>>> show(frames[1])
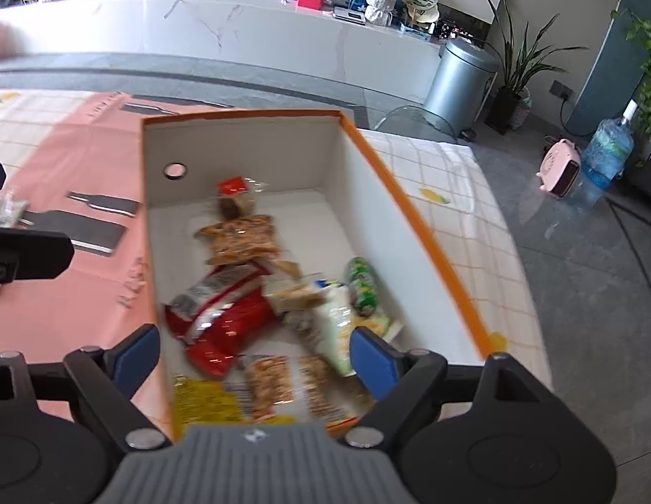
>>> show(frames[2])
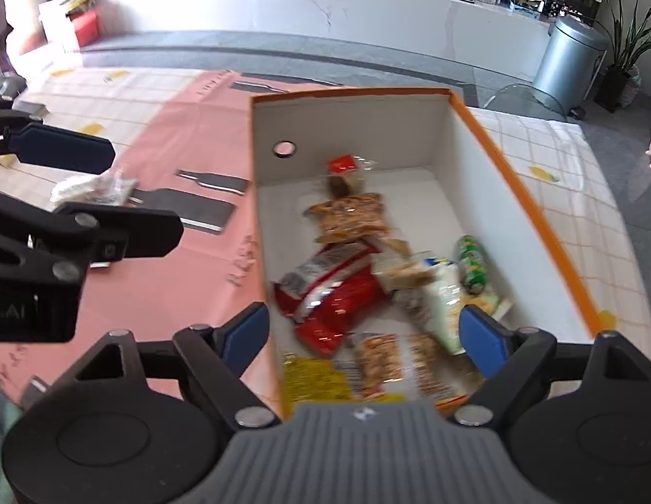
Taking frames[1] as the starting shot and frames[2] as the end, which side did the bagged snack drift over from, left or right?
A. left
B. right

A

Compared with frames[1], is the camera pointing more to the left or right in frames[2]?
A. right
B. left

B

